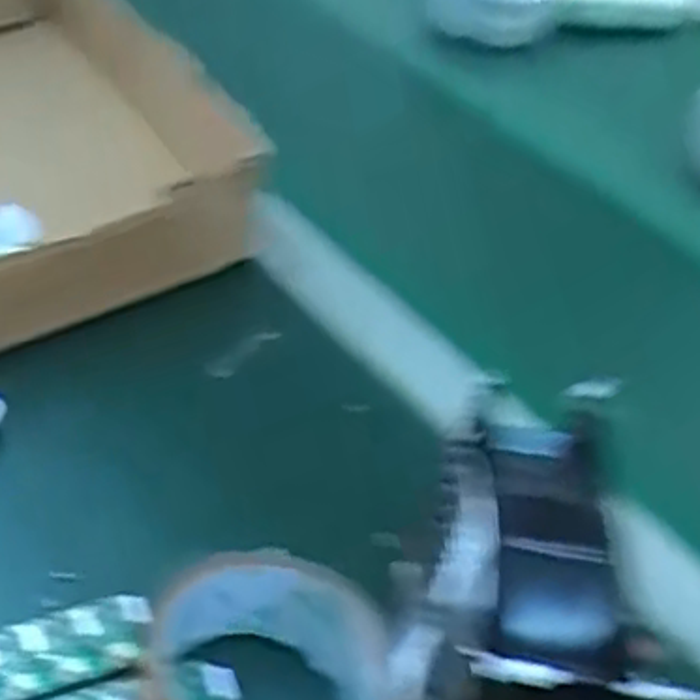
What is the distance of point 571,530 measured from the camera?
33.8 cm

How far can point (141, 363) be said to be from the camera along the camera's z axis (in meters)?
0.522

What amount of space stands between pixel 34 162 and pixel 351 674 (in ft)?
1.383

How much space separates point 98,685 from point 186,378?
0.170 m

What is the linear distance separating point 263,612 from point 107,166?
14.64 inches

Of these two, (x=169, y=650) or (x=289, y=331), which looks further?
(x=289, y=331)

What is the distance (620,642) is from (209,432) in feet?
0.779

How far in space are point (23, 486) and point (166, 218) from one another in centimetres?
14.9

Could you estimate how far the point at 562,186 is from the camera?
0.679m

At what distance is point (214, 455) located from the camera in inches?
19.95

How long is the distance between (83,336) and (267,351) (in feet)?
0.300

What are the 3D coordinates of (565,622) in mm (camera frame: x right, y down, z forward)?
(64, 82, 332)

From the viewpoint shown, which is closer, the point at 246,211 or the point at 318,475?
the point at 318,475

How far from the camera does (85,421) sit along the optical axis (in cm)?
49.6

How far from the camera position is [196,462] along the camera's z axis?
1.649ft

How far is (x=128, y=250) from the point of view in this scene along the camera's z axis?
1.724ft

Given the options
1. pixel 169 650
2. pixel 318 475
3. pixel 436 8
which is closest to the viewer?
pixel 169 650

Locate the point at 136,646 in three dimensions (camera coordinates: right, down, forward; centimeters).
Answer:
(-8.2, 11.5, 40.6)

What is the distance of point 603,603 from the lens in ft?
1.096

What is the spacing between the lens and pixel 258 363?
1.756 ft

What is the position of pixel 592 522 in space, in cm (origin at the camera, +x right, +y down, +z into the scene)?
(7.3, 5.3, 34.1)

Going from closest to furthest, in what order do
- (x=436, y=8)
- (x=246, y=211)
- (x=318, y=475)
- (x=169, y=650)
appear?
1. (x=169, y=650)
2. (x=318, y=475)
3. (x=246, y=211)
4. (x=436, y=8)

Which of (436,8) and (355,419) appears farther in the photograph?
(436,8)
